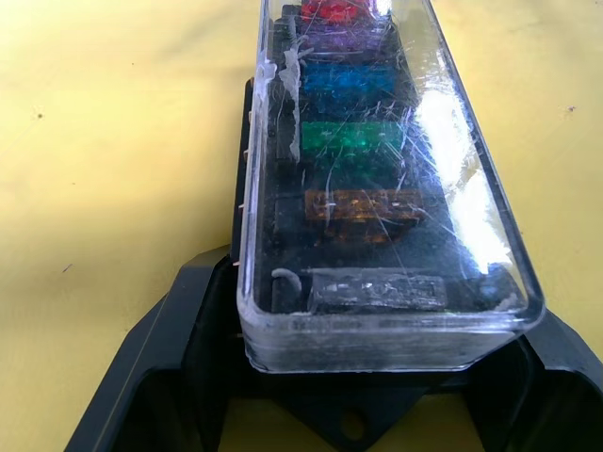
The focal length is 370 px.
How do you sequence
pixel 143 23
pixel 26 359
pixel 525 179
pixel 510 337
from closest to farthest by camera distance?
pixel 510 337 < pixel 26 359 < pixel 525 179 < pixel 143 23

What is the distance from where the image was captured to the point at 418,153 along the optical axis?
0.073 meters

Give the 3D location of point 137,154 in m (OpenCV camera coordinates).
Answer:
(-0.050, -0.021, 0.115)

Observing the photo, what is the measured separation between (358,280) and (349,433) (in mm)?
32

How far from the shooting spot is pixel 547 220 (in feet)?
0.327

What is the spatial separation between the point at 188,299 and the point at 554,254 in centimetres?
9.0

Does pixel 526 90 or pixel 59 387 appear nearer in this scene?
pixel 59 387

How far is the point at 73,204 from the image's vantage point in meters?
0.105

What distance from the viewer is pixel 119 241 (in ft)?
0.319

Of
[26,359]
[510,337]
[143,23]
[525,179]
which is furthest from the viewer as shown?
[143,23]

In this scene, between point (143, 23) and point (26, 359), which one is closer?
point (26, 359)

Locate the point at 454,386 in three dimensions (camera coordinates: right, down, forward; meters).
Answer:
(0.031, 0.032, 0.072)

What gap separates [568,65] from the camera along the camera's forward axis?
138mm

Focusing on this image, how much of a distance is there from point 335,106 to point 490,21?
0.399 feet

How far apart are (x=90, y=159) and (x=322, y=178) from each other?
84 millimetres

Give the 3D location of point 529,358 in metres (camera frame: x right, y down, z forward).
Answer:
(0.038, 0.023, 0.060)

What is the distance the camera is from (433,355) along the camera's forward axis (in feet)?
0.204

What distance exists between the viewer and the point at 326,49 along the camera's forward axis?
8.9 centimetres

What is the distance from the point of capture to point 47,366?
0.260 feet

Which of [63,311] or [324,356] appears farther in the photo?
[63,311]

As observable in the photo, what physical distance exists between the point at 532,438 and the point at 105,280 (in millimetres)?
95

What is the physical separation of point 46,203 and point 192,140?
0.149 feet

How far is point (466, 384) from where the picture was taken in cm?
7.2
